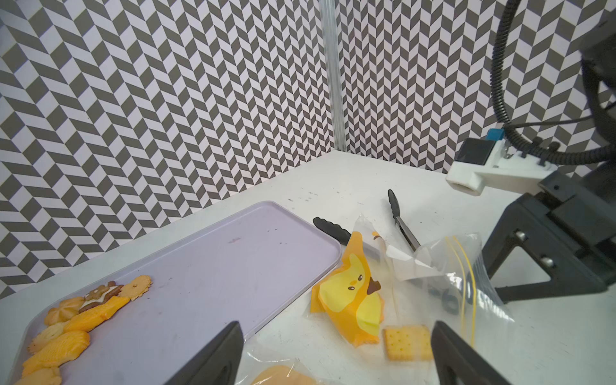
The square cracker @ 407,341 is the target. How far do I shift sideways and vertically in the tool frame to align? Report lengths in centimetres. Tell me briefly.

You'd move 8.6 cm to the right and 13.2 cm down.

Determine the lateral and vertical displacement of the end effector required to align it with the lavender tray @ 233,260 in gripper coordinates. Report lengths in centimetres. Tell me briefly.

Move 15.2 cm to the left and 15.3 cm down.

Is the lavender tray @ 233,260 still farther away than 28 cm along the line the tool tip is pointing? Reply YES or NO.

NO

